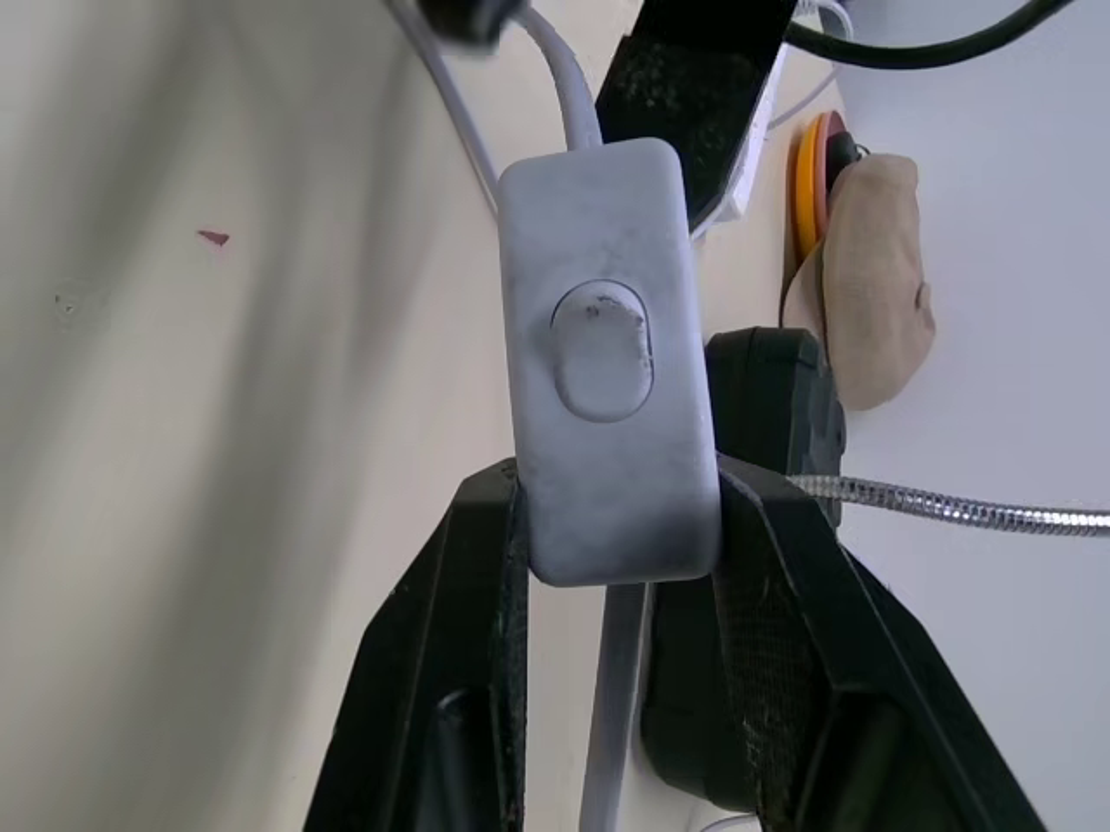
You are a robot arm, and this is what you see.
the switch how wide 2.4 cm
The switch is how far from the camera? 8.2 cm
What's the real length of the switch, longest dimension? 5.6 cm
